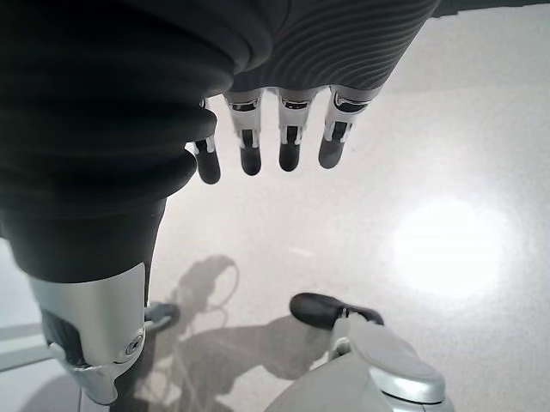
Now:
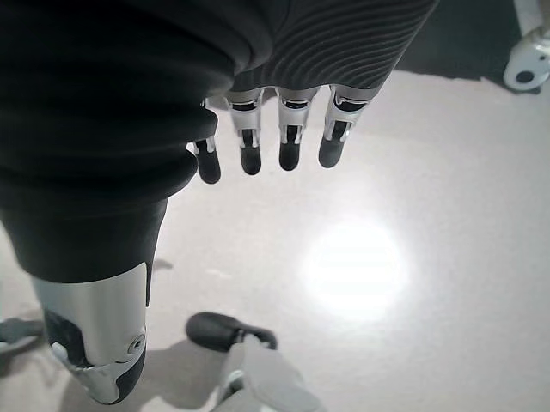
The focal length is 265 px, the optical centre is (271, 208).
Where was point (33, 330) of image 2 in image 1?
[168, 311]
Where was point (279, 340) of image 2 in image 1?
[385, 318]
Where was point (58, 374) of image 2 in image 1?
[190, 347]
